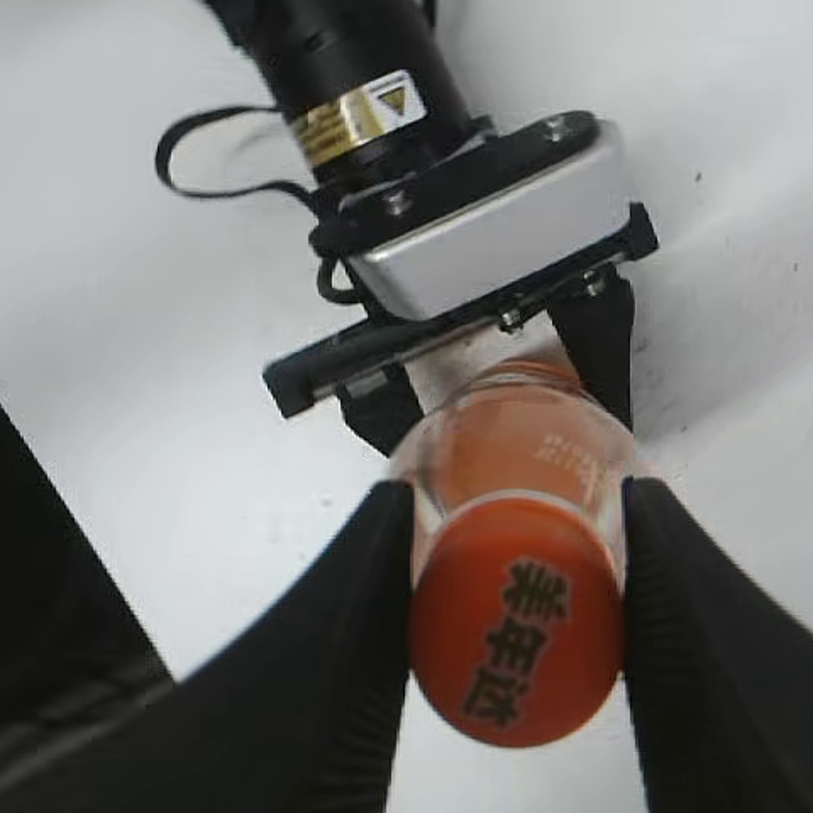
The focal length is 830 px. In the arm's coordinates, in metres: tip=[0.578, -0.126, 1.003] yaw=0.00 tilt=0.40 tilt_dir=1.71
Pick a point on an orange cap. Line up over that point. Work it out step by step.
Orange cap: pixel (517, 619)
Going straight down, the gripper lands at: (520, 549)
Offset right in the image ~ 0.001 m
Offset up in the image ~ -0.004 m
Image right, in the arm's axes = (cos(yaw), sin(yaw)) = (cos(0.00), sin(0.00)) = (1.000, 0.000)
Image up, in the arm's axes = (-sin(yaw), cos(yaw)) = (0.000, 1.000)
Move = offset right * image right + offset up * image up = 0.001 * (1.000, 0.000) + (-0.004) * (0.000, 1.000) = (0.001, -0.004) m
New position = tip + move = (0.578, -0.126) + (0.001, -0.004) = (0.579, -0.130) m
Length of the move = sqrt(0.001**2 + (-0.004)**2) = 0.004 m
Lined up to begin with (within 0.02 m)? 0.004 < 0.02, so yes
